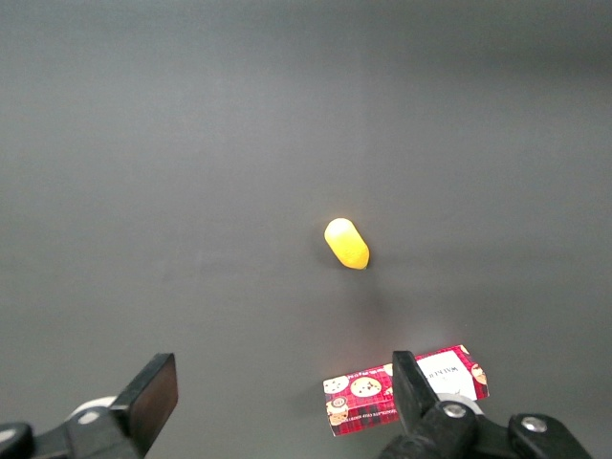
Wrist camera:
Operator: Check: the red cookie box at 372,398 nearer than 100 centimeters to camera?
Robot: Yes
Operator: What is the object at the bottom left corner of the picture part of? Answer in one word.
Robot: gripper
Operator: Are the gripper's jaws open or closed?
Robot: open
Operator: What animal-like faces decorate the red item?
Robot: cartoon bear faces
